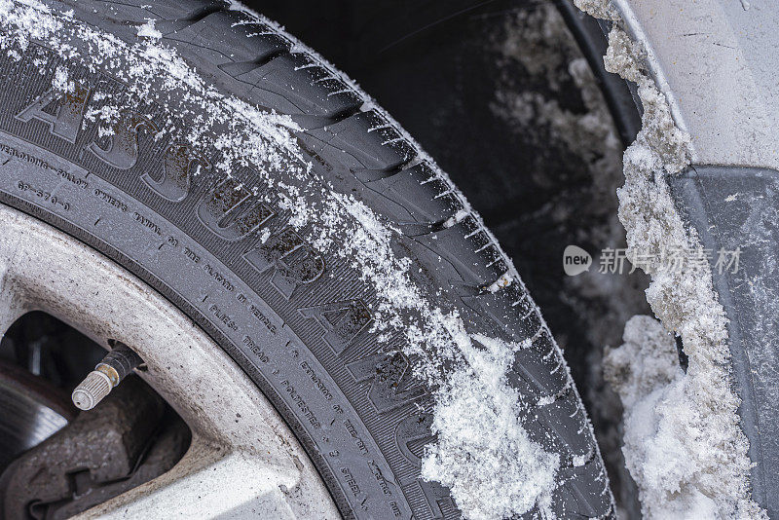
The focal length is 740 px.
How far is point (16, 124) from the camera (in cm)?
31.7
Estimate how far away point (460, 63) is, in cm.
48.3
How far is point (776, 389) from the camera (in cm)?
32.8
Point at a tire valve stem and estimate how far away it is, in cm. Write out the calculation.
Location: (105, 377)
Edges: (76, 405), (133, 351)
Size in the image = √((133 − 76)² + (405 − 351)²) = 79 px
Physical size ≈ 3.6 cm
Distance from the camera = focal length × physical size ÷ size in the image = 740 × 3.6 ÷ 79 = 33.7 cm
